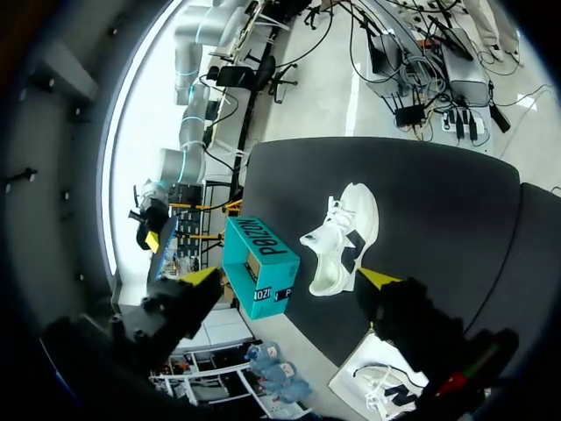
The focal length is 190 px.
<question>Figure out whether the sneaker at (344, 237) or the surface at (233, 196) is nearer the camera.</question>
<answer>the sneaker at (344, 237)</answer>
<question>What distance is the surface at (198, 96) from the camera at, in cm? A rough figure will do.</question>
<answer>It's about 51cm away.</answer>
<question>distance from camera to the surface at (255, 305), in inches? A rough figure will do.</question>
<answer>About 23in from the camera.</answer>
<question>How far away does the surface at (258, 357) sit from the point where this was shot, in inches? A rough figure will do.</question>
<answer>68in, roughly.</answer>
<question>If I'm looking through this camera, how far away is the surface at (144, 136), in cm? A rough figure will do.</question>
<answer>The depth is 221cm.</answer>
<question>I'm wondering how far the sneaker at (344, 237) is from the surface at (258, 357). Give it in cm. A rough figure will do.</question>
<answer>About 233cm, straight-line.</answer>
